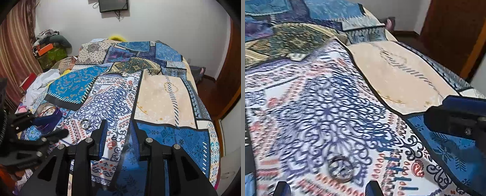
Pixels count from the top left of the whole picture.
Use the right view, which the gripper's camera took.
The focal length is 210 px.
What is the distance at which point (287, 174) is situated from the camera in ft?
0.445

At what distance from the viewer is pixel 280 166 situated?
0.470ft

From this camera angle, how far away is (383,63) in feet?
1.125

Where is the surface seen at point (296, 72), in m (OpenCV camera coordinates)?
(-0.095, -0.037, 0.276)

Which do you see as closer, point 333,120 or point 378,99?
point 333,120

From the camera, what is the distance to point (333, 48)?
0.956ft

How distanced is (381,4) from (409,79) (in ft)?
5.662

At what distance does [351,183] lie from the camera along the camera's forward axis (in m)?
0.148

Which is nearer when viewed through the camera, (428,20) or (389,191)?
(389,191)

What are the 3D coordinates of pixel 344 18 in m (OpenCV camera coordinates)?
(-0.061, -0.265, 0.647)

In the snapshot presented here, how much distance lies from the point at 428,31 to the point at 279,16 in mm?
1837

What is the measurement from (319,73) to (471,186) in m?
0.202

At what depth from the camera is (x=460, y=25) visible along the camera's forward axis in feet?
5.587

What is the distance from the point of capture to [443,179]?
0.162m

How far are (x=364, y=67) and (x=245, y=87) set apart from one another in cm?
16.8

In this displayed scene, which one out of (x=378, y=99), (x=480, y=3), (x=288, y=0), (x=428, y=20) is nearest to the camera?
(x=378, y=99)

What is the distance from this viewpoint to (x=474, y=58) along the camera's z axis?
1140mm
